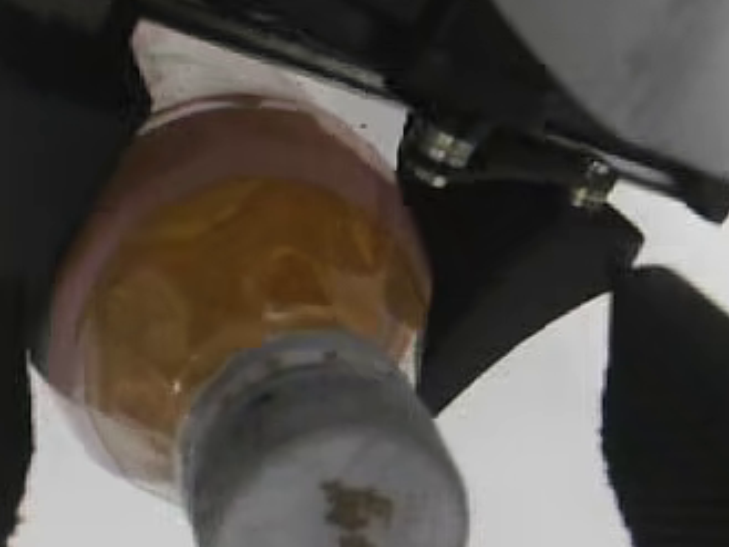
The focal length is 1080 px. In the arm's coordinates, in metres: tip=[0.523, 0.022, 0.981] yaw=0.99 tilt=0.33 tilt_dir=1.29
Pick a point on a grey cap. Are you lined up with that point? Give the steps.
Grey cap: at (324, 492)
Where the gripper would land: (327, 357)
Offset right in the picture: about -0.005 m
Offset up in the picture: about -0.008 m
Picture right, in the arm's axes = (cos(yaw), sin(yaw)) = (cos(0.99), sin(0.99)) = (0.549, 0.836)
Picture up, in the arm's axes = (-sin(yaw), cos(yaw)) = (-0.836, 0.549)
Move = offset right * picture right + offset up * picture up = -0.005 * (0.549, 0.836) + (-0.008) * (-0.836, 0.549) = (0.004, -0.009) m
Target = tip + move = (0.523, 0.022) + (0.004, -0.009) = (0.527, 0.013) m
Length of the move = sqrt(0.004^2 + (-0.009)^2) = 0.010 m
Lined up (within 0.02 m)? 0.010 < 0.02, so yes
